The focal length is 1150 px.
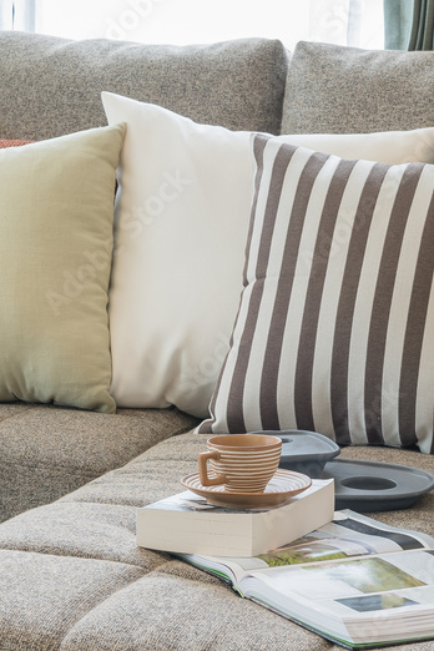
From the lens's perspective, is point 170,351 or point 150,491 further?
point 170,351

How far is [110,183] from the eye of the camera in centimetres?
195

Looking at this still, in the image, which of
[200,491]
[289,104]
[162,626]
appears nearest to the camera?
[162,626]

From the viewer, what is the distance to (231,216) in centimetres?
187

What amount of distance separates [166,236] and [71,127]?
443mm

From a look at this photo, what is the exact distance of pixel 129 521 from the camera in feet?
4.30

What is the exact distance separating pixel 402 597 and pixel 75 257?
998 mm

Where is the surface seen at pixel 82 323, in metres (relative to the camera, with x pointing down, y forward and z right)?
(0.00, 1.87, -0.22)

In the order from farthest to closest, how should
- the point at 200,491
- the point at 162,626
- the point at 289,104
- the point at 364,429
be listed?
the point at 289,104
the point at 364,429
the point at 200,491
the point at 162,626

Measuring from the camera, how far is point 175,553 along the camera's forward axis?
1207 mm

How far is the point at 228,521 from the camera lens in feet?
3.85

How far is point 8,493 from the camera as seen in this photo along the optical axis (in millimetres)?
1650

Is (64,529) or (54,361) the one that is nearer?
(64,529)

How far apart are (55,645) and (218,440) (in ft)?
0.93

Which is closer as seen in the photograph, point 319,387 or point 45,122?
point 319,387

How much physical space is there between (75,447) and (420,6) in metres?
1.28

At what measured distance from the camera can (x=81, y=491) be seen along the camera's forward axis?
57.5 inches

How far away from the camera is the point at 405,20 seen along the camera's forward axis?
244 cm

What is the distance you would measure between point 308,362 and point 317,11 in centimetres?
123

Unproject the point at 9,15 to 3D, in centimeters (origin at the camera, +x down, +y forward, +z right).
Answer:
(-79, 290, -53)

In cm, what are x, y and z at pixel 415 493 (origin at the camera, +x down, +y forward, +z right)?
(19, 135, 23)

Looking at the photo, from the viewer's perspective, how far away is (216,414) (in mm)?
1710

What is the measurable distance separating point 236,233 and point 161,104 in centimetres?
43
